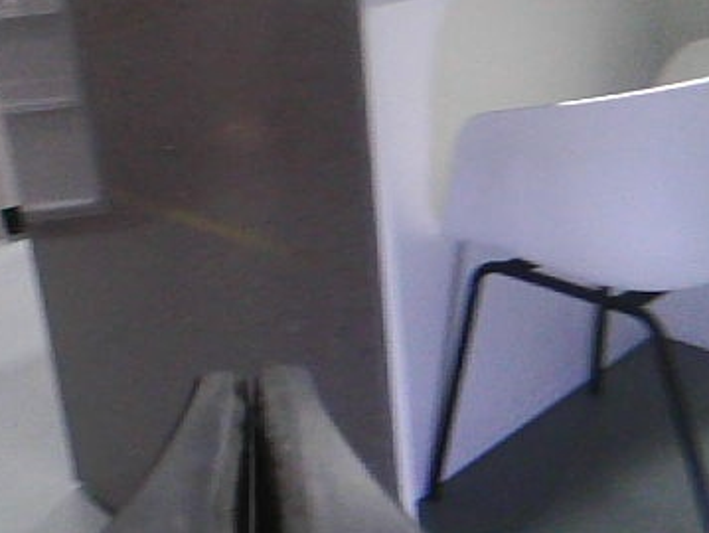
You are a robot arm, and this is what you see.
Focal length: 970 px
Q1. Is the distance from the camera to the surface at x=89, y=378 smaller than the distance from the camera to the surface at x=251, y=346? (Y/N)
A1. N.

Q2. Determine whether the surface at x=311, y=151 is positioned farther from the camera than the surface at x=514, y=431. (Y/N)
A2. N.

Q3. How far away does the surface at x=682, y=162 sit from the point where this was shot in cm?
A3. Somewhere near 99.6 cm.

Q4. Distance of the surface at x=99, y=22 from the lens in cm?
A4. Roughly 117.2 cm.

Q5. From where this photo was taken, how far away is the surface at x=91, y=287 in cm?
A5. Around 143.8 cm.

